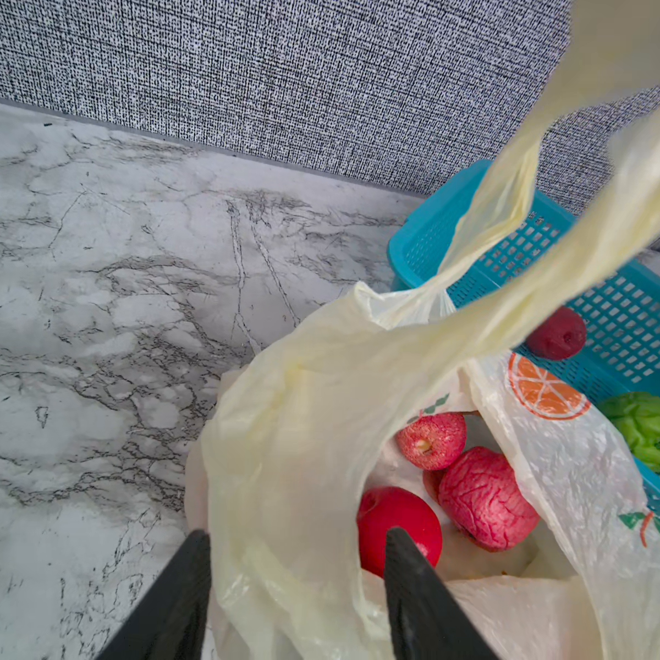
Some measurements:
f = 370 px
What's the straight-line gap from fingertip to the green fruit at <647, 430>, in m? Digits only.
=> 0.436
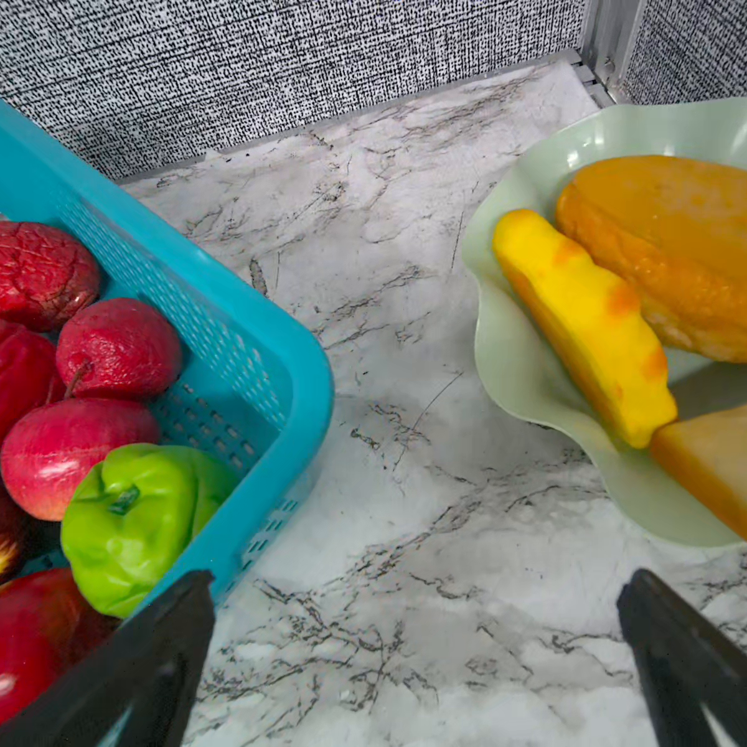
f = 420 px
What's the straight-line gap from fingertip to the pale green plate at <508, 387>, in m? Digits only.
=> 0.113
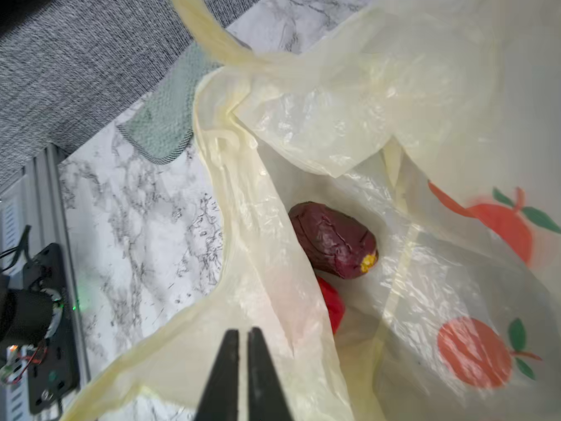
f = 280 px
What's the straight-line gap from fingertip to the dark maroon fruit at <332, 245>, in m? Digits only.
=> 0.156
